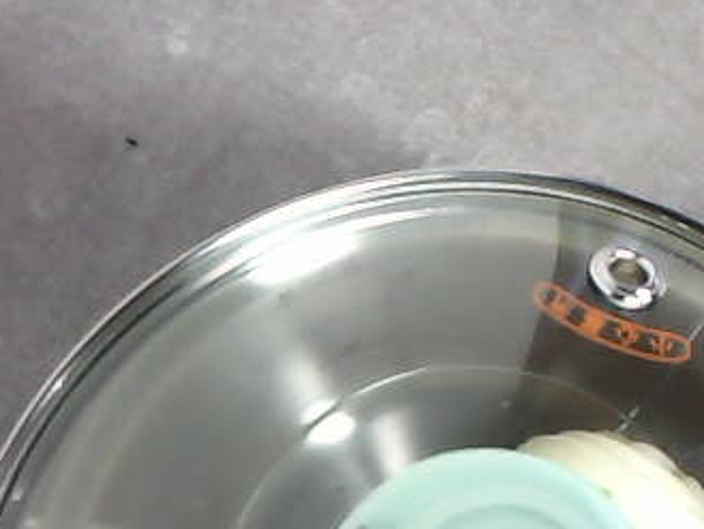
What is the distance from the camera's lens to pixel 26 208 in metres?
0.339

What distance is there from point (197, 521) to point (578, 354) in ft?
0.242

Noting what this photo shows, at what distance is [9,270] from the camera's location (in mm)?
332

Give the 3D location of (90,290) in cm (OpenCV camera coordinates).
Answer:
(-8.2, 0.9, 32.8)

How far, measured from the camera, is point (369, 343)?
0.174 meters

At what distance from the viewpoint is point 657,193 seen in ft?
1.055

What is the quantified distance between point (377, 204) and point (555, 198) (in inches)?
1.21

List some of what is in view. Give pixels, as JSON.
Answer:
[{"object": "glass lid", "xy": [458, 510]}]

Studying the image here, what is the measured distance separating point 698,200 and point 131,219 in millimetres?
188

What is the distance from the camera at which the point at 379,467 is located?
178 mm

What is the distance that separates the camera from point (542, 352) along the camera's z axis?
17.4 centimetres

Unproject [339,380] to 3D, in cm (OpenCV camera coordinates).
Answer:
(-0.2, 2.1, 17.6)

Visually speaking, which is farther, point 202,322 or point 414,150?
point 414,150

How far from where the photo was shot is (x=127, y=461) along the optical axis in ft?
0.542

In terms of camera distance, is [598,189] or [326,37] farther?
[326,37]

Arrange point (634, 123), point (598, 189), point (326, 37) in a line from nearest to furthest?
point (598, 189), point (634, 123), point (326, 37)

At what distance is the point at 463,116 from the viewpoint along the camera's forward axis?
338 mm

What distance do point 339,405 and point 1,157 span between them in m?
0.211
